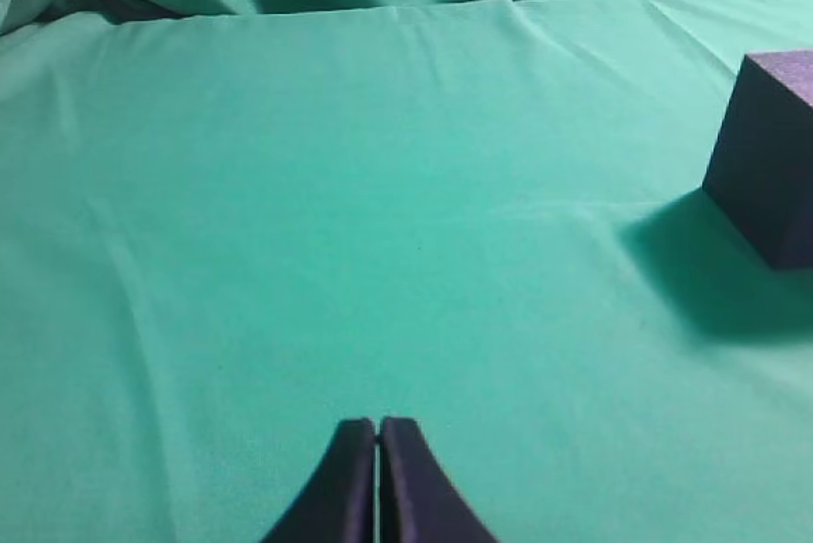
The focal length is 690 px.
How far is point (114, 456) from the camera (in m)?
0.28
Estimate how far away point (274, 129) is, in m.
0.47
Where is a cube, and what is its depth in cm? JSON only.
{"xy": [771, 149], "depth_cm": 33.0}
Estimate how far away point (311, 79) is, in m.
0.53
